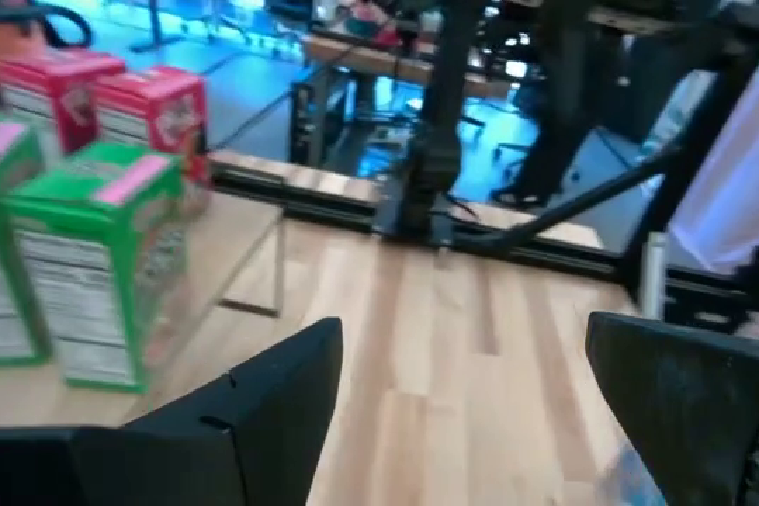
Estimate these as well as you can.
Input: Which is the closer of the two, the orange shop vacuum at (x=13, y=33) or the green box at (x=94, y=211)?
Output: The green box.
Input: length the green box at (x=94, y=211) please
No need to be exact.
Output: ~13 centimeters.
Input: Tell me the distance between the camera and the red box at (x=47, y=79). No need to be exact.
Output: ~30 centimeters.
